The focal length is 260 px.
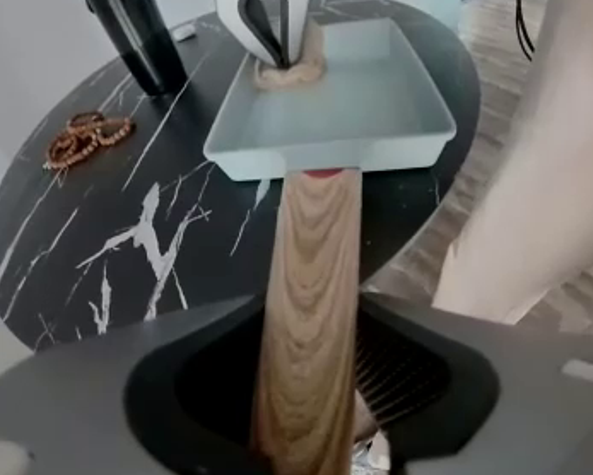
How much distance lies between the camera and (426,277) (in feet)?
2.459

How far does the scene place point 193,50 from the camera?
361 mm

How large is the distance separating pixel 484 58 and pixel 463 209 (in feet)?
3.857

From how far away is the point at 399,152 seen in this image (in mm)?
143

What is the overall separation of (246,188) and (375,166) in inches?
3.58

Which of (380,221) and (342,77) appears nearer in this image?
(380,221)

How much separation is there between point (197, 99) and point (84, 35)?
2.249 feet

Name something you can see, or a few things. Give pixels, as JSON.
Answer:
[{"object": "wooden handle", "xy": [313, 279]}]

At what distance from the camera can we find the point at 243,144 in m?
0.197

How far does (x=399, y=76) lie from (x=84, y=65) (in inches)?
35.23

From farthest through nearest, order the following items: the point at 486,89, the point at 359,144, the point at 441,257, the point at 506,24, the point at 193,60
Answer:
the point at 506,24, the point at 486,89, the point at 441,257, the point at 193,60, the point at 359,144

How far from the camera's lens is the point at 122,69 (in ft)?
1.354

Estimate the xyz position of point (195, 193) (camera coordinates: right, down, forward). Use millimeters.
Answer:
(-78, -31, 191)

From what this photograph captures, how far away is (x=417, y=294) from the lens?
73.2cm

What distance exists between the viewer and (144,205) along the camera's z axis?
197mm

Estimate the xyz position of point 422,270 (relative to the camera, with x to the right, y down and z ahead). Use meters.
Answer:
(0.382, 0.114, 0.760)

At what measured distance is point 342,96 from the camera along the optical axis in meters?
0.205

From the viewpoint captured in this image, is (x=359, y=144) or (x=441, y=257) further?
(x=441, y=257)
